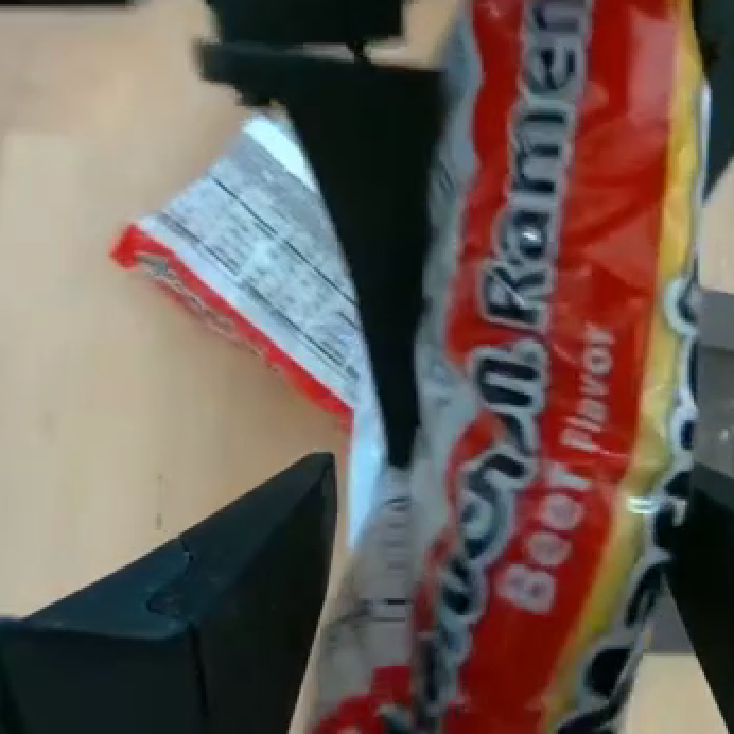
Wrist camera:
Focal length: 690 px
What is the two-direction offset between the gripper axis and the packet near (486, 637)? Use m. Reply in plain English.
Lining the jaws up with the packet near (486, 637) requires a translation of 0.003 meters left and 0.007 meters down.
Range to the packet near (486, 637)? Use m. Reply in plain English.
The packet near (486, 637) lies at roughly 0.086 meters from the camera.
